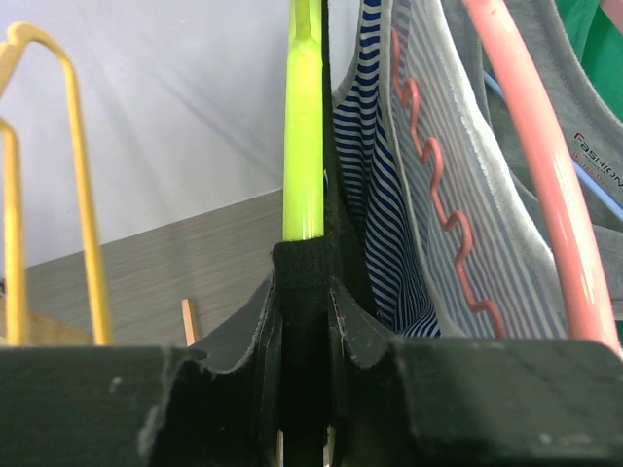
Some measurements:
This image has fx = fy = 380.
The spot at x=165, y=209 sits 66 cm from the camera.
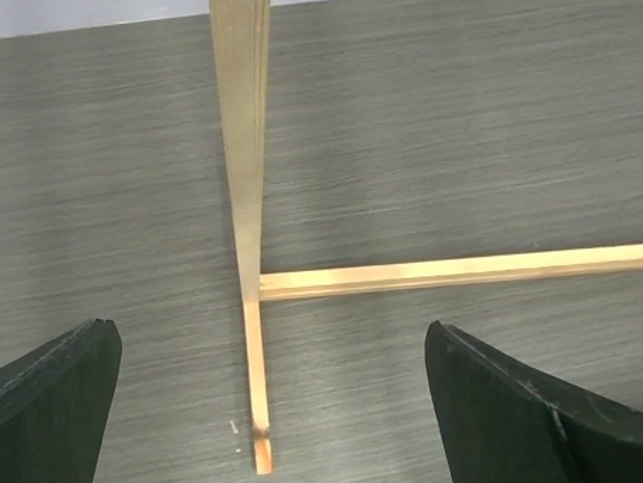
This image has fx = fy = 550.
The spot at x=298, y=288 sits 41 cm from the camera.
